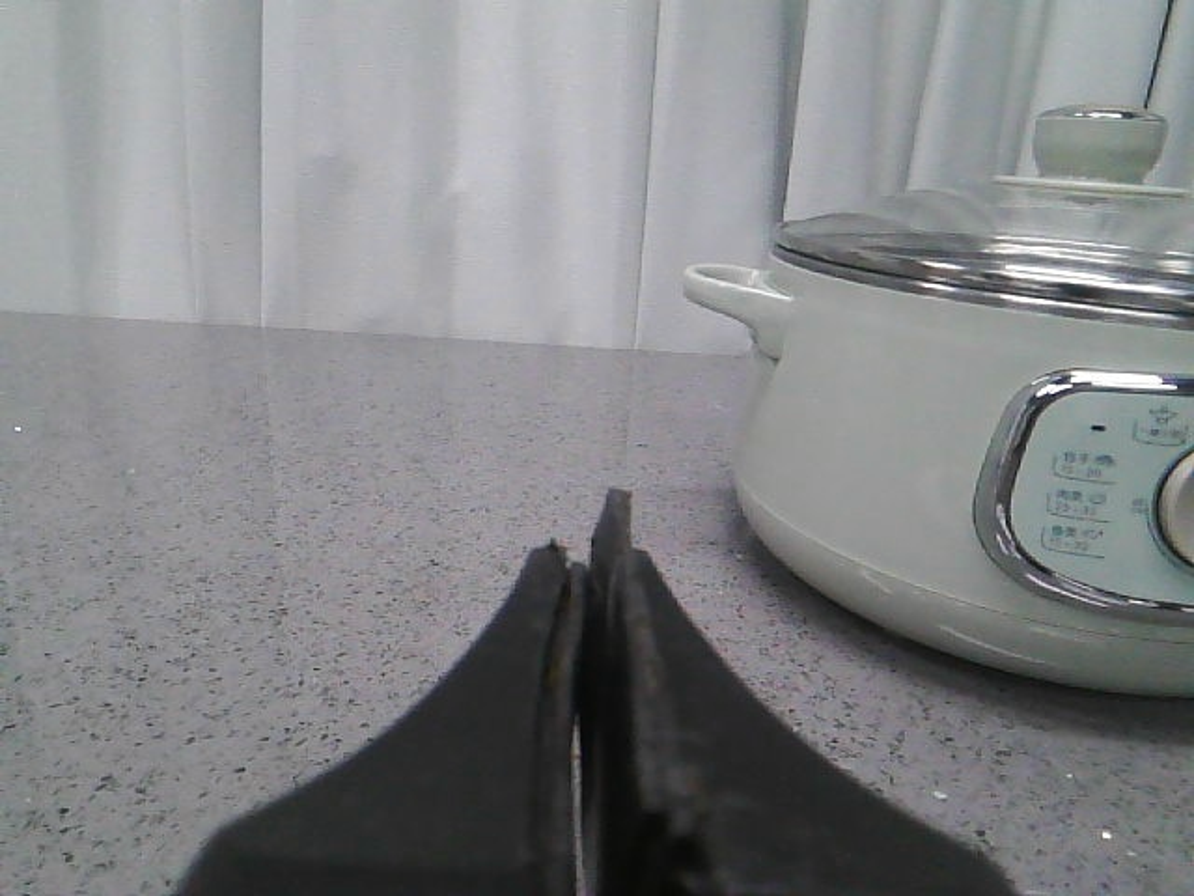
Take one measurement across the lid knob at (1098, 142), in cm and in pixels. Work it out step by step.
True size ~ 2.7 cm
Edge pixels: (1096, 182), (1101, 107)
Size in the image = sqrt((1101 - 1096)**2 + (182 - 107)**2) = 75 px
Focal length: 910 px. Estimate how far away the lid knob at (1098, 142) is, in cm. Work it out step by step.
Distance from the camera = focal length * true size / size in the image = 910 * 2.7 / 75 = 32.8 cm
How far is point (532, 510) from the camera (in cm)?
44.3
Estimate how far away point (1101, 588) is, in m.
0.278
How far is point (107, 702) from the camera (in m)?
0.281
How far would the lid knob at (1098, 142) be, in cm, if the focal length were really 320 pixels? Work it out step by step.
Distance from the camera = focal length * true size / size in the image = 320 * 2.7 / 75 = 11.5 cm
